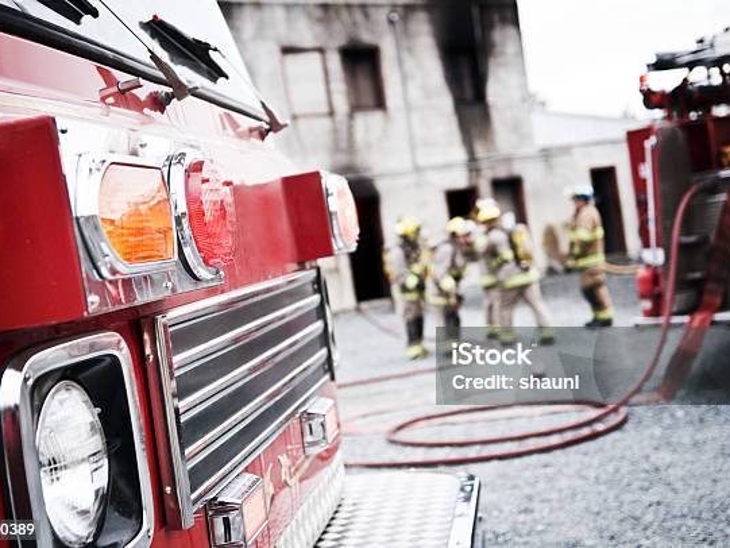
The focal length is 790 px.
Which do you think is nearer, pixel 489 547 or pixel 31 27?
pixel 31 27

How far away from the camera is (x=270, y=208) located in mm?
1919

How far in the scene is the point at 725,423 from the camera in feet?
15.3

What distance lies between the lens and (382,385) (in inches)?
306

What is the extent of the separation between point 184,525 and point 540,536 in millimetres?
2431

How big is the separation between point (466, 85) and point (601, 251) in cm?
966

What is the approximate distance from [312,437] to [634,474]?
2541mm

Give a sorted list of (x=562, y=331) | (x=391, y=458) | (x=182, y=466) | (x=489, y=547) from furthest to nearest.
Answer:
(x=562, y=331) → (x=391, y=458) → (x=489, y=547) → (x=182, y=466)

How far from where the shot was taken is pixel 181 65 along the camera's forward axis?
1849 mm

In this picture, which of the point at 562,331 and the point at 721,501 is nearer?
the point at 721,501

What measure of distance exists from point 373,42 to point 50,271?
53.9ft

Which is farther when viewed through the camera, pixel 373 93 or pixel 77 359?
pixel 373 93

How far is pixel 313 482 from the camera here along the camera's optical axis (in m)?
2.09

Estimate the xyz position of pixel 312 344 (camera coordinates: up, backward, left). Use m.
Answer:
(-0.20, -2.25, 0.15)

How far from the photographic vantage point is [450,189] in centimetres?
1741

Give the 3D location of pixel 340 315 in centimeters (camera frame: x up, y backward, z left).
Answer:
(-84, -1612, 50)

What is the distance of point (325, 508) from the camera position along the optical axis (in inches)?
85.5

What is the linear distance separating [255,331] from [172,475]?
525 mm

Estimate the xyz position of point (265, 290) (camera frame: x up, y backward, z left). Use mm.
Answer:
(-39, -1824, 232)

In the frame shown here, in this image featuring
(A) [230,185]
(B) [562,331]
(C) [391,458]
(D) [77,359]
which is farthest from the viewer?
(B) [562,331]

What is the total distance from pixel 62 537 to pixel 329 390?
1462 millimetres

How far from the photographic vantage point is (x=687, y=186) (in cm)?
585

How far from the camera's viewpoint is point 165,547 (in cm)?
126
